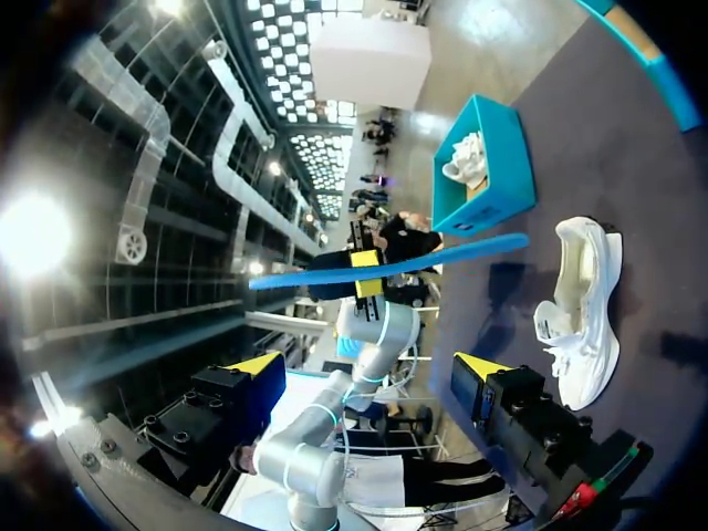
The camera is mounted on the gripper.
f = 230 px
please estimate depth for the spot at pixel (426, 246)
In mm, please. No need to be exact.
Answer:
1833 mm
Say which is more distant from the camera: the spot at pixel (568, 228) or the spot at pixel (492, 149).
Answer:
the spot at pixel (492, 149)
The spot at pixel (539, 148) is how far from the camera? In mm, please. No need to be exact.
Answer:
377 mm
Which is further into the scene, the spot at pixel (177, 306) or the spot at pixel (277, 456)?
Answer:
the spot at pixel (177, 306)
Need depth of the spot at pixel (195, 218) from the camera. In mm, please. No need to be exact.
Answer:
4266 mm
